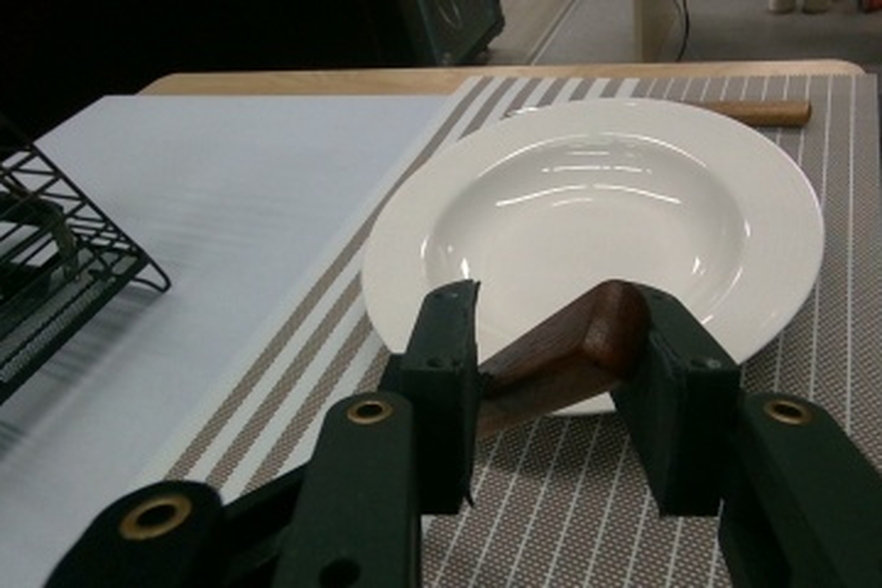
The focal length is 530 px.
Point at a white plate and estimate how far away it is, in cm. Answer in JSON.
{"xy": [635, 189], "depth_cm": 29.8}
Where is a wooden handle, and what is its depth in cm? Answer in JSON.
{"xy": [777, 113], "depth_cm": 32.1}
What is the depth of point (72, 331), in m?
0.294
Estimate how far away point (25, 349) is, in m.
0.331
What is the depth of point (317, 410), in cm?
25.7
